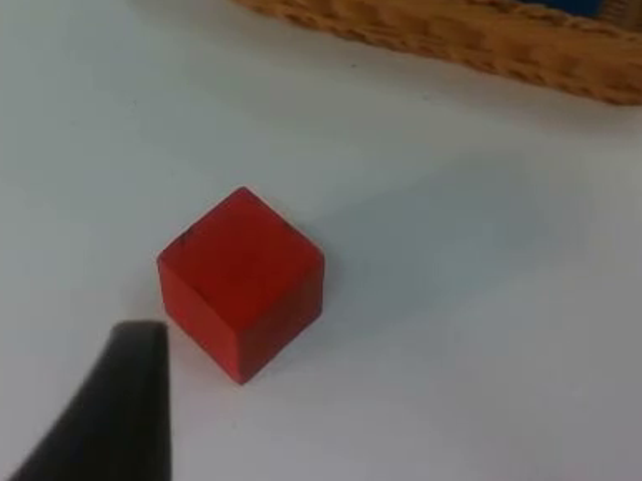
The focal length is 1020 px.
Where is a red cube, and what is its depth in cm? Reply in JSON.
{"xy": [241, 282], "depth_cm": 39.8}
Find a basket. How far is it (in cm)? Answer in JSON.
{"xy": [406, 15], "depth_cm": 49.9}
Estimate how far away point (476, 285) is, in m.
0.45
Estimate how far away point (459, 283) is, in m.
0.45
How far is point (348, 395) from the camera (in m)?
0.42
